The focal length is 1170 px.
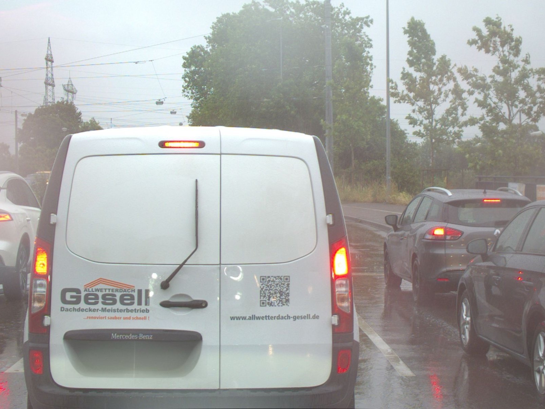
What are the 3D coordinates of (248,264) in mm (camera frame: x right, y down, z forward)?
(-117, 294, 5779)

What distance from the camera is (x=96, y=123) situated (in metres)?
5.76

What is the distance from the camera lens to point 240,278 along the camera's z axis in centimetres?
579

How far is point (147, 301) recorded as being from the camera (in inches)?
227

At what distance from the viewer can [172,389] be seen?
5.73 metres

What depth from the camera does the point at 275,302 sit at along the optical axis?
5779mm

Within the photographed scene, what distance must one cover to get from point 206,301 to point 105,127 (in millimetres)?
990

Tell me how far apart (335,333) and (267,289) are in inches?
15.9

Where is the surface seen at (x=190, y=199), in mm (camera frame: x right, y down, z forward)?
(-406, -22, 5773)

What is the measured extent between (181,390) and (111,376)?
13.9 inches

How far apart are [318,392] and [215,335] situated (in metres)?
0.58

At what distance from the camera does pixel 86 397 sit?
226 inches

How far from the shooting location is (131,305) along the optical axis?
577cm

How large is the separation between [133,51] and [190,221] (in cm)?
88

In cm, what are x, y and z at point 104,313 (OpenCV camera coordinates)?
(-83, 53, 577)

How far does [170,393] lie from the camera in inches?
226

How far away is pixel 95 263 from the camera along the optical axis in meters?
5.77

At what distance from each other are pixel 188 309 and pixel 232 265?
303 millimetres
